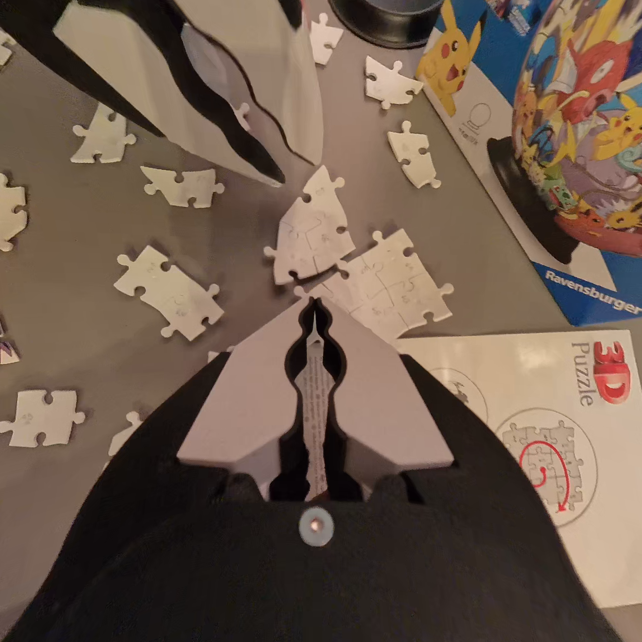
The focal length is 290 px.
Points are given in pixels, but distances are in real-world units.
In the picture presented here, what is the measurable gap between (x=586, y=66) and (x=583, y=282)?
0.319 ft

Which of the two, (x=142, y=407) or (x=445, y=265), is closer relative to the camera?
(x=142, y=407)

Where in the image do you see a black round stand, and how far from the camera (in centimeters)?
(384, 17), 19.0 centimeters

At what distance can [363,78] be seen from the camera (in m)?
0.194

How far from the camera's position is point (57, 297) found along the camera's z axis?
0.509 ft

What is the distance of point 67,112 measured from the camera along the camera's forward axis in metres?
0.172

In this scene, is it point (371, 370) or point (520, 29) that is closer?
point (371, 370)

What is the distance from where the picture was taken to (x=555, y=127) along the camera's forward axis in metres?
0.139

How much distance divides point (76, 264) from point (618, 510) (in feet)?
1.093

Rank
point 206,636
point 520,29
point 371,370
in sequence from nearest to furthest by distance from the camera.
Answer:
point 206,636, point 371,370, point 520,29

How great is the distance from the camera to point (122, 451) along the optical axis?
2.51 inches

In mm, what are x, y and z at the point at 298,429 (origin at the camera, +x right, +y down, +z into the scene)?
(-6, 27, 71)

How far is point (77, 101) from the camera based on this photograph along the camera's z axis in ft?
0.568

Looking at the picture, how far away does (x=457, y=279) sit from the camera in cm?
17.8

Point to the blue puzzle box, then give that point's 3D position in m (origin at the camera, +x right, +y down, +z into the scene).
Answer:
[567,132], at (0.113, -0.086, 0.136)

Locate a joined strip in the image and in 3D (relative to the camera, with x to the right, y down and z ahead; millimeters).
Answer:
(172, 293), at (-83, -15, 160)

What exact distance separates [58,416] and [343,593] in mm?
173

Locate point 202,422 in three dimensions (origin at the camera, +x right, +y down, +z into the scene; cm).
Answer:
(-3.0, 2.5, 7.1)

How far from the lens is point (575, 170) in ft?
0.460

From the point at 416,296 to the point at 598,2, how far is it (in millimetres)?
128

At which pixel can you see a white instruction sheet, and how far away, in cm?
(530, 431), 16.6 cm

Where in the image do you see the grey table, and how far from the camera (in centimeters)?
[83,214], 16.4 centimeters
